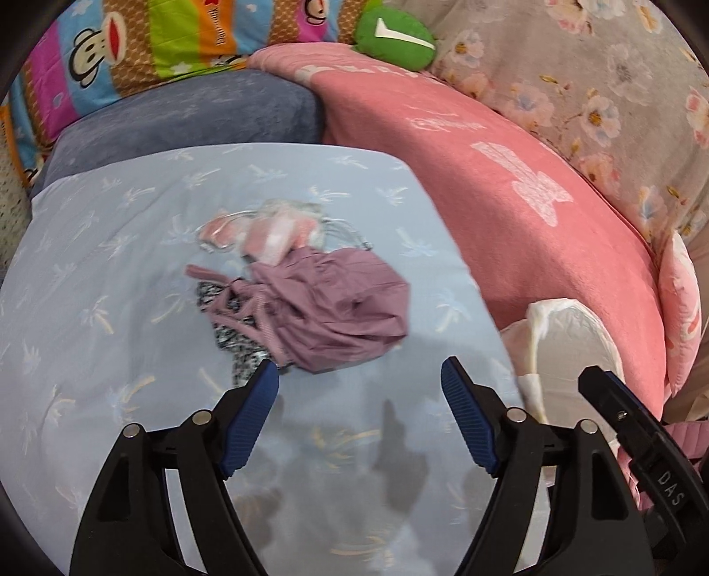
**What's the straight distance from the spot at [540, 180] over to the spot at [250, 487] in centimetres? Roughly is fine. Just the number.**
67

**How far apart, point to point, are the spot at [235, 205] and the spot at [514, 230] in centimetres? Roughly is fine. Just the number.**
39

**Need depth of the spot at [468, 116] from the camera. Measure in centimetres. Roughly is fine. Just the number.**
58

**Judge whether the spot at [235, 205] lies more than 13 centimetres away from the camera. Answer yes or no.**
Yes.

